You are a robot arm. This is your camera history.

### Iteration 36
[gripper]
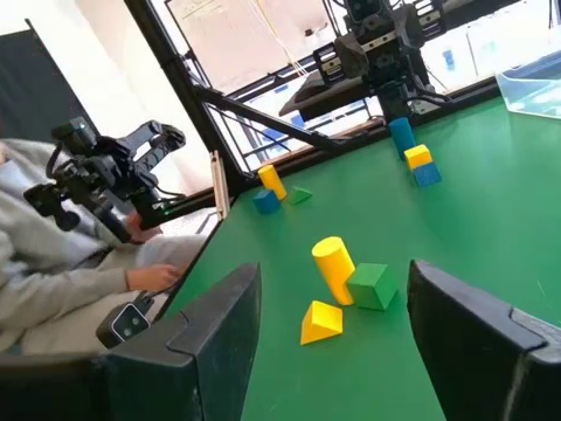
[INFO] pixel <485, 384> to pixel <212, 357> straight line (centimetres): 4.9
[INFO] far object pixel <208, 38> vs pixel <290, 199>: pixel <208, 38>

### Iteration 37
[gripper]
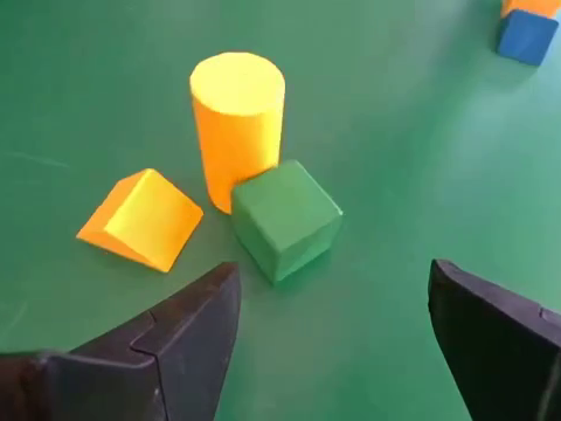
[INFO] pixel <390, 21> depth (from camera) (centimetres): 25.2
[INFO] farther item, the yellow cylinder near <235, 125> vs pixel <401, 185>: pixel <401, 185>
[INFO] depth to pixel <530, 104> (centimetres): 21.7
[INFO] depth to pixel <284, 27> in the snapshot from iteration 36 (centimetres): 243.6
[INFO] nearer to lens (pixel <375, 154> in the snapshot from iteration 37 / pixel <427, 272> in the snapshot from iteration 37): pixel <427, 272> in the snapshot from iteration 37
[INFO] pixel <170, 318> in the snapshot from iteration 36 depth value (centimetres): 7.2
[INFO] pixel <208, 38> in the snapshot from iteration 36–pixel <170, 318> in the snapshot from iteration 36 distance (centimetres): 283.7
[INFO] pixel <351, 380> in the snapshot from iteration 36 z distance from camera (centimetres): 28.5
